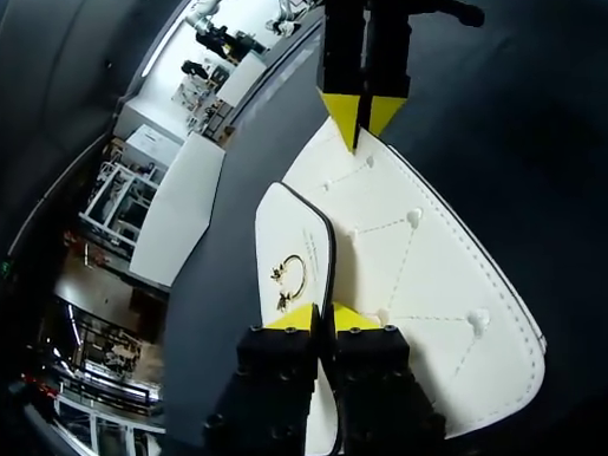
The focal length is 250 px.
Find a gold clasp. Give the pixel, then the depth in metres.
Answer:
(289, 274), 0.148 metres

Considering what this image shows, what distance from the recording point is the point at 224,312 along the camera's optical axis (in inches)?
12.42

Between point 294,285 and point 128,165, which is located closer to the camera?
point 294,285

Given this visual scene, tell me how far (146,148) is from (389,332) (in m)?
5.528

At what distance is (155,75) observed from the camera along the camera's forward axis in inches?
166.52

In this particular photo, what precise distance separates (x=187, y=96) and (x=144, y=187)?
243.9cm

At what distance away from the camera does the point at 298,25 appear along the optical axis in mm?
1429

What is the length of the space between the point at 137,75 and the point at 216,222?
622.1 cm

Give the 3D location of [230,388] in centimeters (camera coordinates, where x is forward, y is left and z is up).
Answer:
(6.7, 2.5, -5.2)

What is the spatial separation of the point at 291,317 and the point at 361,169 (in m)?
0.084

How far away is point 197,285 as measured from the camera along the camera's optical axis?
0.455 m

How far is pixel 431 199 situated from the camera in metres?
0.087

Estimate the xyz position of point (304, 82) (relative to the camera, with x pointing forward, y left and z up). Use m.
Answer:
(0.493, 0.005, 0.326)

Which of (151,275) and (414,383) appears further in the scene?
(151,275)

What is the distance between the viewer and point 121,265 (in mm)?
2968

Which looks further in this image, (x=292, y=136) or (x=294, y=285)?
(x=292, y=136)

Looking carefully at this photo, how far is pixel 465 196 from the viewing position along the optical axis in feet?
0.430

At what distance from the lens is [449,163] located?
148 millimetres
